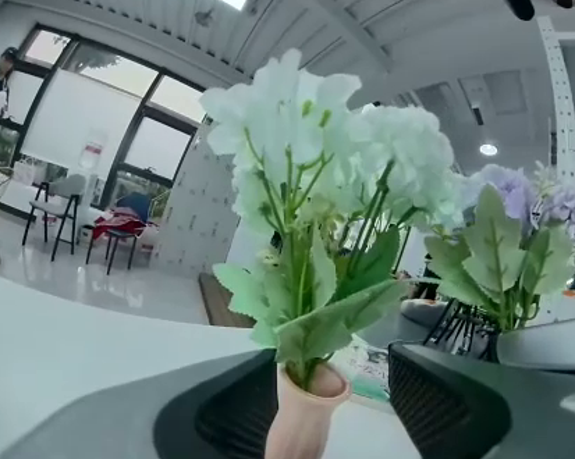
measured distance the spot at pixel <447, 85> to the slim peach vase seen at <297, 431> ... 530.7cm
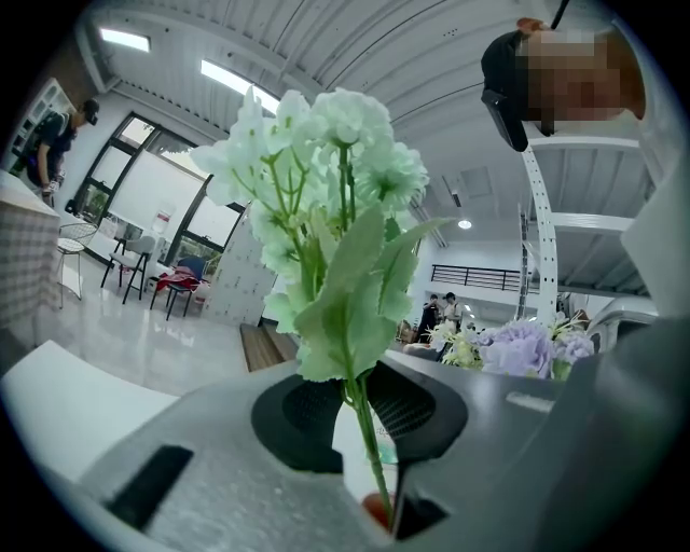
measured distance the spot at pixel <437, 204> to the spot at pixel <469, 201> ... 100.2cm
